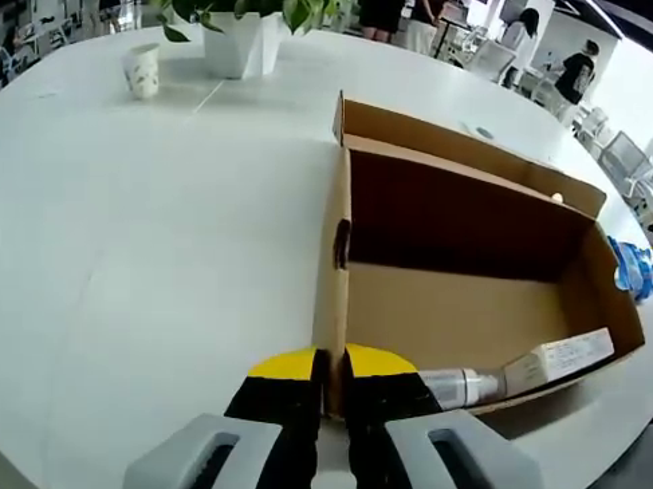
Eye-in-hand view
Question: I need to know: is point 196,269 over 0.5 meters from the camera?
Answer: Nope.

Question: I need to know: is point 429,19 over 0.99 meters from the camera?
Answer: Yep.

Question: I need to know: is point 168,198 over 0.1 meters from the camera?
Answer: Yep.

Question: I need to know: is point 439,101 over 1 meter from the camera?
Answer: Nope.

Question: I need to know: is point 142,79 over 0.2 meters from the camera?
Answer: Yep.

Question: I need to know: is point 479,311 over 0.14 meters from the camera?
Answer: Yep.

